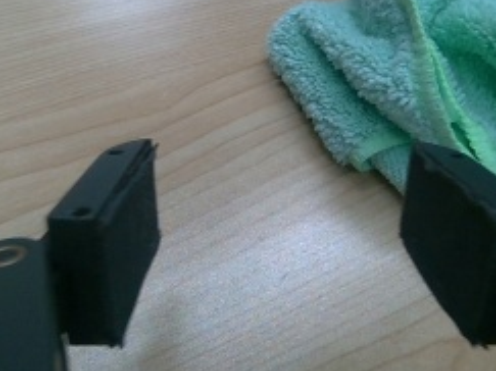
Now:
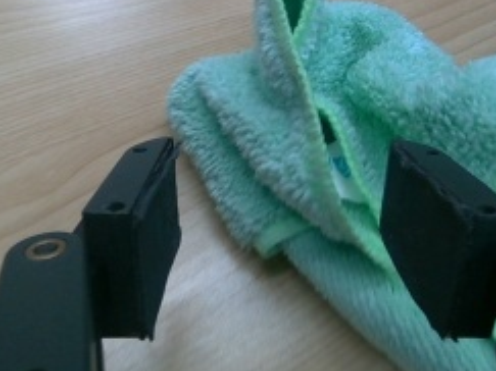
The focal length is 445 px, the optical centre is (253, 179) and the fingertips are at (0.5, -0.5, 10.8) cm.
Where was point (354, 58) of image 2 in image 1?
[442, 5]
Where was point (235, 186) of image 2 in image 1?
[336, 106]
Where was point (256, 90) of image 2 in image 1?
[356, 26]
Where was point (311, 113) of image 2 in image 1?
[420, 32]
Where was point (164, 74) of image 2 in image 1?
[260, 21]
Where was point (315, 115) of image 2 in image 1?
[423, 34]
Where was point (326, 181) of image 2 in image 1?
[431, 89]
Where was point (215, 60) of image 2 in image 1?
[317, 2]
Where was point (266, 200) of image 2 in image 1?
[365, 117]
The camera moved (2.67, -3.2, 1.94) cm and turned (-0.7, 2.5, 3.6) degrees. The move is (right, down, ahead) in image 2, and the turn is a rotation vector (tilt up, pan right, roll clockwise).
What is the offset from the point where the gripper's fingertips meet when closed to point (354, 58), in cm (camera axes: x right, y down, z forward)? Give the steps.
Match in image 1: (442, 5)
Lens distortion: small
With the camera's turn undone = (442, 5) rotated by (0.7, -2.5, -3.6) degrees = (409, -9)
Disparity in y = -9 - 58 = -67 px
Pixels from centre = -9 - 179 = -188 px
Depth = (focal length · move down - pixels from centre · move ahead) / disparity = (445 · (-3.2) - (-188) · 1.94) / (-67) = (-1424 - (-364.72)) / (-67) = -1059.28 / (-67) = 15.8 cm
Right of the camera = (x - centre x) · depth / focal length = (354 - 253) · 15.8 / 445 = 3.6 cm
Down from the camera = (y - centre y) · depth / focal length = (58 - 179) · 15.8 / 445 = -4.3 cm
From the fingertips = (right, down, depth) - fingertips = (3.6, -4.3, 15.8) - (0.5, -0.5, 10.8) = (3.1, -3.8, 5.0) cm
Between the fingers? no
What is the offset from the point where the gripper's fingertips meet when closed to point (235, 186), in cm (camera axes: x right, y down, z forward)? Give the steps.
Match in image 1: (336, 106)
Lens distortion: small
With the camera's turn undone = (336, 106) rotated by (0.7, -2.5, -3.6) degrees = (311, 96)
Disparity in y = 96 - 186 = -90 px
Pixels from centre = 96 - 179 = -83 px
Depth = (focal length · move down - pixels from centre · move ahead) / disparity = (445 · (-3.2) - (-83) · 1.94) / (-90) = (-1424 - (-161.02)) / (-90) = -1262.98 / (-90) = 14.0 cm
Right of the camera = (x - centre x) · depth / focal length = (235 - 253) · 14.0 / 445 = -0.6 cm
Down from the camera = (y - centre y) · depth / focal length = (186 - 179) · 14.0 / 445 = 0.2 cm
From the fingertips = (right, down, depth) - fingertips = (-0.6, 0.2, 14.0) - (0.5, -0.5, 10.8) = (-1.1, 0.7, 3.2) cm
Between the fingers? no
